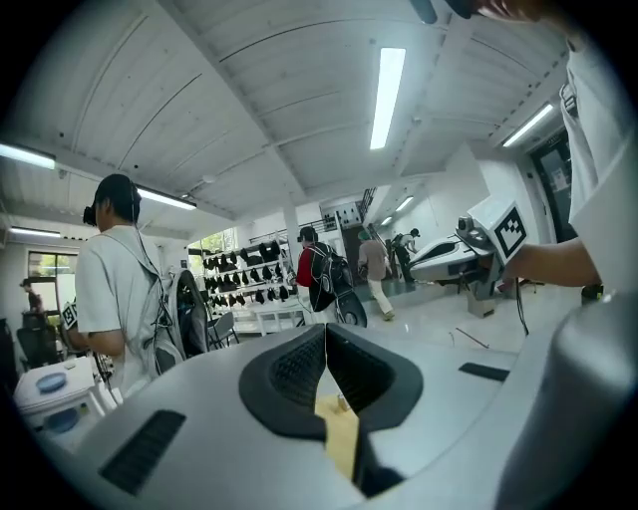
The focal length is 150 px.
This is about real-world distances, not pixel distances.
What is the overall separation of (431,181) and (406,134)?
2226mm

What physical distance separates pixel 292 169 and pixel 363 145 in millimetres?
1215

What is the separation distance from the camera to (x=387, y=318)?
2.458m

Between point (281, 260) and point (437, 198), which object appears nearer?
point (281, 260)

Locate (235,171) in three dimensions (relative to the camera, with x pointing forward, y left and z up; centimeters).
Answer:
(204.2, 133.4, 126.6)

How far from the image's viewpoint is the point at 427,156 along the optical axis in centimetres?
237.7

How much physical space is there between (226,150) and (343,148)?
5.558 feet

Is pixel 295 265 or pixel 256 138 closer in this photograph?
pixel 256 138

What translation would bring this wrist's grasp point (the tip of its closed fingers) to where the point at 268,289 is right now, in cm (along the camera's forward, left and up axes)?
(252.4, 94.8, -64.7)

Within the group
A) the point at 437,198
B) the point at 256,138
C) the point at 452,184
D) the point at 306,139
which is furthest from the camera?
the point at 437,198

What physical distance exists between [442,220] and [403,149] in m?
2.315

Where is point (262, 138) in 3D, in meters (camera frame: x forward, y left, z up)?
(1.404, 0.645, 1.272)

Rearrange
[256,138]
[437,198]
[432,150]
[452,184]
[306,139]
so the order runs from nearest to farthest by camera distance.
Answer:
1. [256,138]
2. [306,139]
3. [432,150]
4. [452,184]
5. [437,198]

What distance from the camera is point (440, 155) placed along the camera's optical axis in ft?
7.601

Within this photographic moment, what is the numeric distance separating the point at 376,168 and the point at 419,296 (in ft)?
9.289

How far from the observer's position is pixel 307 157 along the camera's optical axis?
2156 millimetres

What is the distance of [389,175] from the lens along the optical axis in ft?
9.533

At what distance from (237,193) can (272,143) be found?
158.0 cm

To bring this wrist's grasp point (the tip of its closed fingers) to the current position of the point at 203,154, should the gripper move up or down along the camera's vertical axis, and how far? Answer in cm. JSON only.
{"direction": "up", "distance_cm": 132.8}

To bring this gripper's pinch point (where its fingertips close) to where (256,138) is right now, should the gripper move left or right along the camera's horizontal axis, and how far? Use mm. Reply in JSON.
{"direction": "left", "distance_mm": 722}

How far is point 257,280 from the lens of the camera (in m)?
2.706

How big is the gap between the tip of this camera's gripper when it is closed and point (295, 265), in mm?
2952

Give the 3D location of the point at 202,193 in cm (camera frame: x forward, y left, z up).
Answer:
(227.8, 217.1, 107.3)

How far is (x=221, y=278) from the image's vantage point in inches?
112.60

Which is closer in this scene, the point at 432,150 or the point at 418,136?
the point at 418,136

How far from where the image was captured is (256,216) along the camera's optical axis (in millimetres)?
3387

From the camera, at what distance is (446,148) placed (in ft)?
6.827
